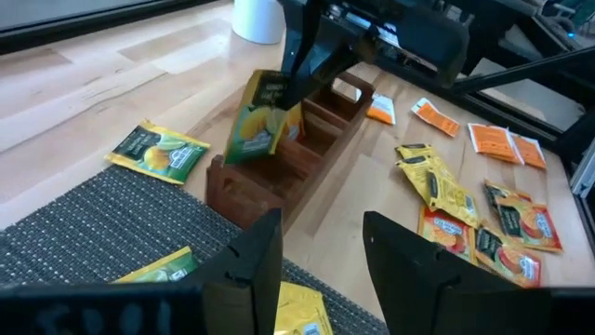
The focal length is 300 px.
Relative to the hand, does the brown wooden tray at x=278, y=177 fall on the left or right?
a) right b) left
Answer:
b
Robot self-check: advance 0.1 metres in gripper direction; still short of the brown wooden tray at x=278, y=177?
a) No b) Yes
Answer:
b
